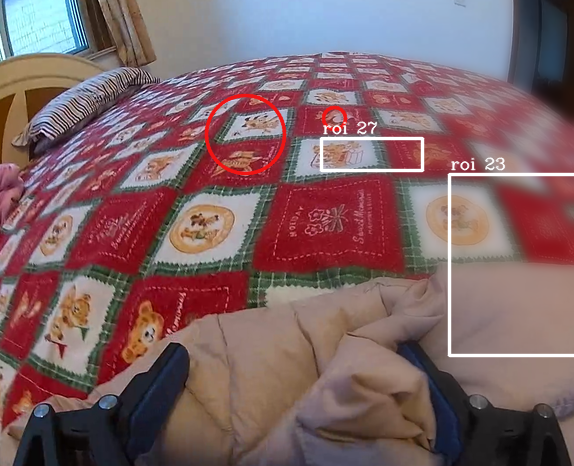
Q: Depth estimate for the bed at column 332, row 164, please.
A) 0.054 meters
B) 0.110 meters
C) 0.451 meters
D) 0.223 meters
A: D
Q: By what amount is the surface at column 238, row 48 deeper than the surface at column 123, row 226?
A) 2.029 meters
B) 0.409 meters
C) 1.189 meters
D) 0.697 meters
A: C
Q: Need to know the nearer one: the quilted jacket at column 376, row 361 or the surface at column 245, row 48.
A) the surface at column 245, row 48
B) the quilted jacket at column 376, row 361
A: B
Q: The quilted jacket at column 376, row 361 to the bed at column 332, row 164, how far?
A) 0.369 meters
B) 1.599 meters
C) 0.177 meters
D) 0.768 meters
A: C
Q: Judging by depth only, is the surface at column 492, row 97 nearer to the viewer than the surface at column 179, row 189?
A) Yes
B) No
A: B
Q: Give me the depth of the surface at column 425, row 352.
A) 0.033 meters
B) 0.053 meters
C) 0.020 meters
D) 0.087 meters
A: D
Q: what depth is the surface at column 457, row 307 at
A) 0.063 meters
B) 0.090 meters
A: B
